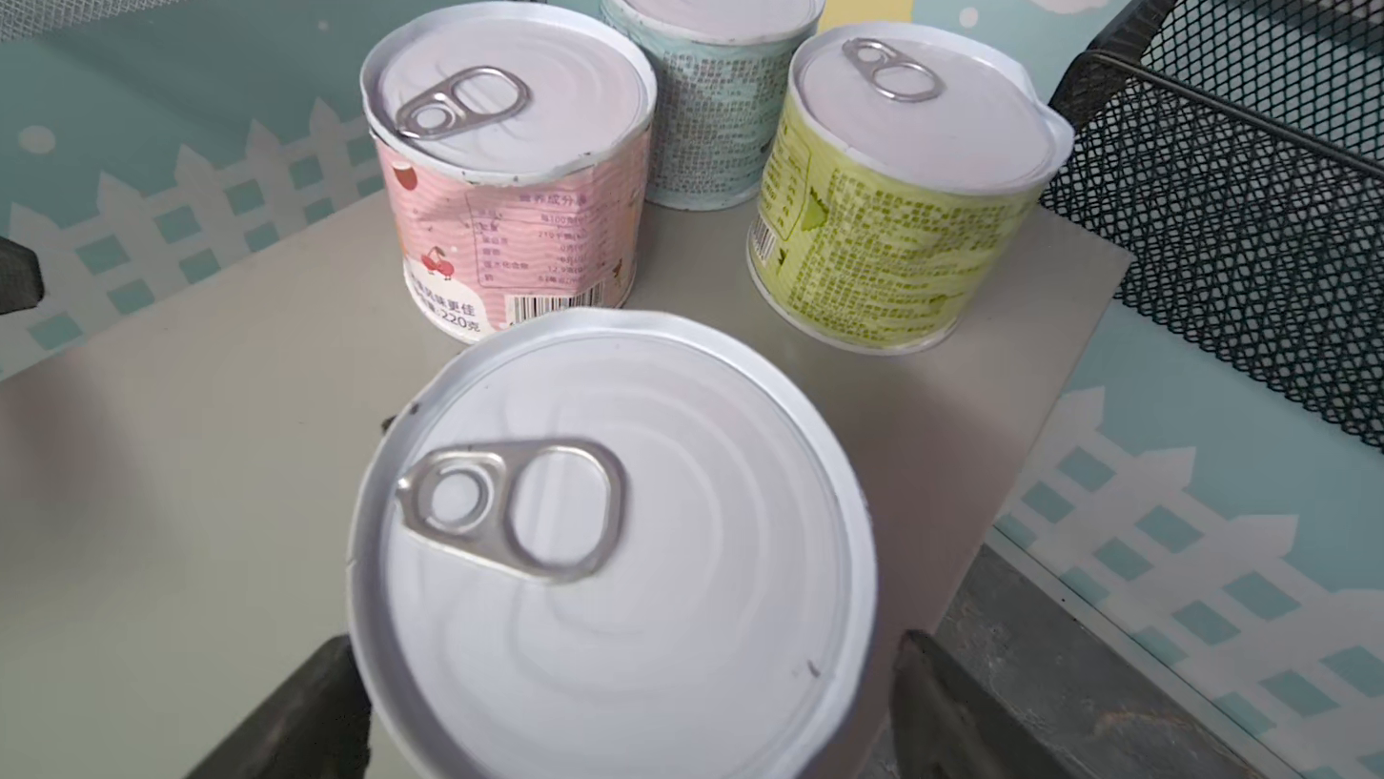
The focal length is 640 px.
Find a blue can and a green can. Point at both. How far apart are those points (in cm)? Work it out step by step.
Blue can: at (612, 600), depth ≈ 8.8 cm
Green can: at (907, 183), depth ≈ 15.4 cm
Offset in the image plane ≈ 9.6 cm
Depth offset = 15.4 − 8.8 = 6.6 cm
Straight-line distance = √(offset in the image plane² + depth offset²) = √(9.6² + 6.6²) = 11.6 cm
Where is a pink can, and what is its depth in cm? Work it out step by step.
Pixel: (512, 164)
Opposite edges: (387, 192), (651, 129)
Size in pixels = √((651 − 387)² + (192 − 129)²) = 271 px
Real size ≈ 6.6 cm
Depth = focal length × real size / size in pixels = 640 × 6.6 / 271 = 15.6 cm
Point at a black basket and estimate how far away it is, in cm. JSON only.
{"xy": [1314, 214], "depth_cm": 19.9}
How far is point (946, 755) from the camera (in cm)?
7.6
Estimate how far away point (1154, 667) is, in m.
0.507
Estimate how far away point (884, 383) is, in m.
0.192
